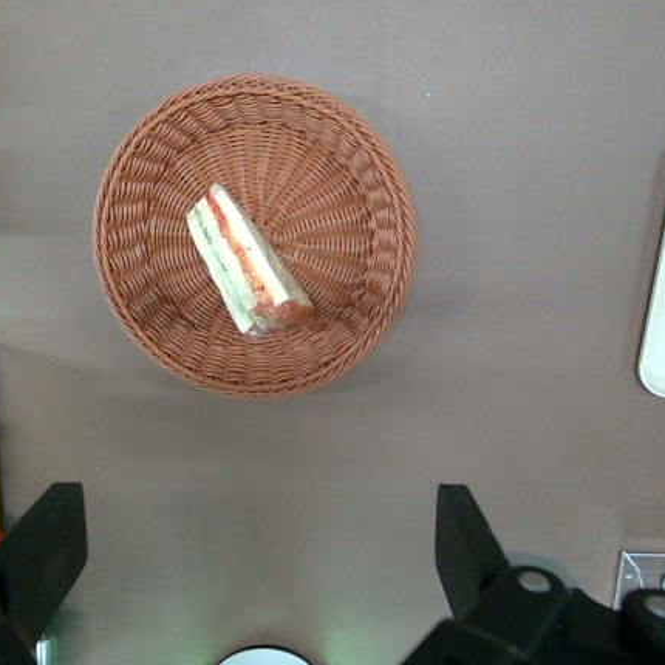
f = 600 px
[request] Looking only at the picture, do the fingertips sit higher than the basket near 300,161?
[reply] nope
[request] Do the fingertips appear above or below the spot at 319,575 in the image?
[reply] above
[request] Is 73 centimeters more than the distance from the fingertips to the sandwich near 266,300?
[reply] yep
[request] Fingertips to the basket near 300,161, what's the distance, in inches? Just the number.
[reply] 17.5
